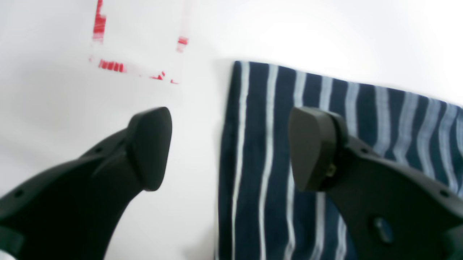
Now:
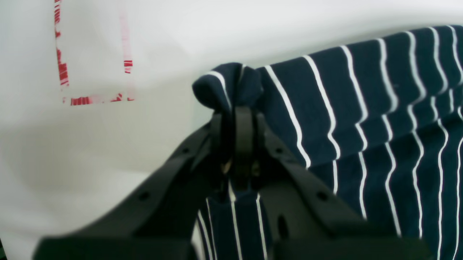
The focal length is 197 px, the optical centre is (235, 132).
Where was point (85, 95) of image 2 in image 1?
[119, 61]
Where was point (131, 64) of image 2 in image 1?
[186, 43]
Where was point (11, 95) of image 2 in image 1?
[21, 30]
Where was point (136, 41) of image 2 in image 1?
[199, 21]
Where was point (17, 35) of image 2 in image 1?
out of view
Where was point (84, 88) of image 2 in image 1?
[120, 52]
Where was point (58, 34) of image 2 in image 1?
out of view
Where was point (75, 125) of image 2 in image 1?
[97, 90]
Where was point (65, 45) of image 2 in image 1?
out of view
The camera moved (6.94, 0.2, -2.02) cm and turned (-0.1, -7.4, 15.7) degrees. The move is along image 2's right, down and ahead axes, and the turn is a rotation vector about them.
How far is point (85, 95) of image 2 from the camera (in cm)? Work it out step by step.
Same point in image 1: (119, 61)
Lens distortion: small
Without the rotation = (119, 61) rotated by (0.1, 7.4, -15.7) degrees = (137, 94)
Disparity in x = 137 - 85 = 52 px
Pixels from centre = 137 - 235 = -98 px
Depth = (focal length * move right - pixels from centre * move ahead) / disparity = (197 * 6.94 - (-98) * (-2.02)) / 52 = (1367.18 - 197.96) / 52 = 1169.22 / 52 = 22.5 cm
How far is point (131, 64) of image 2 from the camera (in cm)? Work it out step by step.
Same point in image 1: (186, 43)
Lens distortion: small
Without the rotation = (186, 43) rotated by (0.1, 7.4, -15.7) degrees = (191, 58)
Disparity in x = 191 - 131 = 60 px
Pixels from centre = 191 - 235 = -44 px
Depth = (focal length * move right - pixels from centre * move ahead) / disparity = (197 * 6.94 - (-44) * (-2.02)) / 60 = (1367.18 - 88.88) / 60 = 1278.3 / 60 = 21.3 cm
